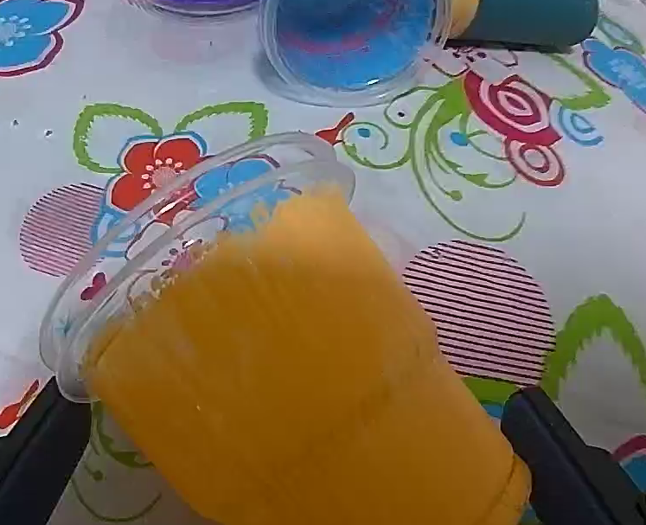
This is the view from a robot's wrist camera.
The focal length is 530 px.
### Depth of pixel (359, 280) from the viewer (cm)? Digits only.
8.2

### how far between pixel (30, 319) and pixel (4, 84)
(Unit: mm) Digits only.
122

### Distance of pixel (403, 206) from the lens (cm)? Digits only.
18.8

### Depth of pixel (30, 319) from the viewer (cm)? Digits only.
13.9

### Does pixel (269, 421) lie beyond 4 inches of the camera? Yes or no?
no

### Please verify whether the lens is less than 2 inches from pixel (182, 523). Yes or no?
no

